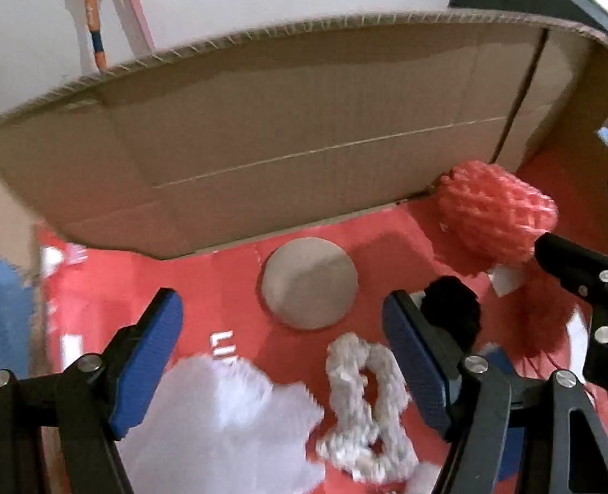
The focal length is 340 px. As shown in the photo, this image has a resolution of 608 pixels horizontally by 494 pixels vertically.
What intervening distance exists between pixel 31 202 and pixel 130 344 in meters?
0.150

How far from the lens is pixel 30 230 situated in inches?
5.86

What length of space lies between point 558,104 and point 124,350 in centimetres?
28.1

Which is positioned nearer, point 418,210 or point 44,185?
point 44,185

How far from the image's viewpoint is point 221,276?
21.3 centimetres

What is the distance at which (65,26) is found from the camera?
28.43 inches

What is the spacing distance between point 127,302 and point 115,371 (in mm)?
138

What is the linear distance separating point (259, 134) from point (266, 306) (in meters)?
0.101

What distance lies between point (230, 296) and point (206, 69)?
0.437 feet

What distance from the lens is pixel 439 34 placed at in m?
0.139

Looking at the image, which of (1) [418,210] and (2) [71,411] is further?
(1) [418,210]

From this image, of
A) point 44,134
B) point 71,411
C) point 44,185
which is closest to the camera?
point 71,411

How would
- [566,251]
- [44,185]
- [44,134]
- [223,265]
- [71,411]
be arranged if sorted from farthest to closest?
[223,265] > [44,185] > [44,134] > [566,251] > [71,411]

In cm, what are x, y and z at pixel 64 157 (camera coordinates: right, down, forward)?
(-12.9, -4.5, 14.4)

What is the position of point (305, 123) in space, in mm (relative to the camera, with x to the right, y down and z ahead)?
(1, -65, 171)

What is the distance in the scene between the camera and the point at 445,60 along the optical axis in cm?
15.1

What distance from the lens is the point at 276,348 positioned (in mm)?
191

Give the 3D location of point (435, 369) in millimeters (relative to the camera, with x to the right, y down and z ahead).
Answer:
(33, 32, 78)

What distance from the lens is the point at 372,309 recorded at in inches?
7.90

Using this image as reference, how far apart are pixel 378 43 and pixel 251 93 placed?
0.067 metres

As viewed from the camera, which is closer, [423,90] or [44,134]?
[44,134]

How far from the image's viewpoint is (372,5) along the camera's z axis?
0.918 m

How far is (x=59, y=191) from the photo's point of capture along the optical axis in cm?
16.1
